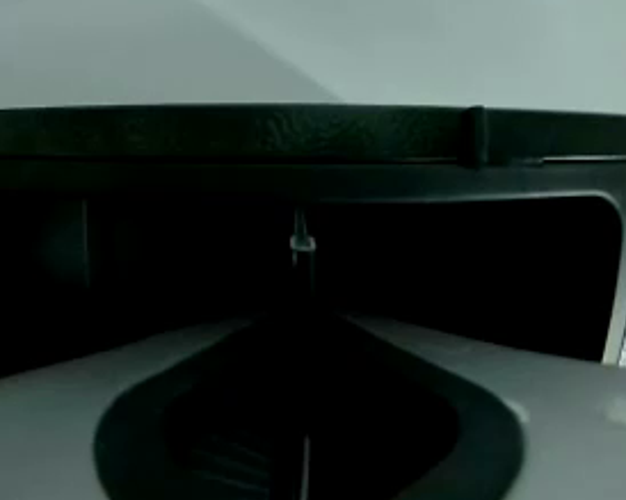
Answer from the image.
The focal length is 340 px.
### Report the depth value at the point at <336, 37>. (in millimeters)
It's roughly 462 millimeters from the lens.

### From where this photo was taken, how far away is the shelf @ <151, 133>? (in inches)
About 4.3 inches.

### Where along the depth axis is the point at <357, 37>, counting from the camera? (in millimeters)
Roughly 461 millimeters.

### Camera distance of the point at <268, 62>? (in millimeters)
The point at <268, 62> sits about 474 millimeters away.

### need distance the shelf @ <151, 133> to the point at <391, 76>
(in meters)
Roughly 0.471 meters.

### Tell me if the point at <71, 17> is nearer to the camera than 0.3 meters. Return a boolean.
False

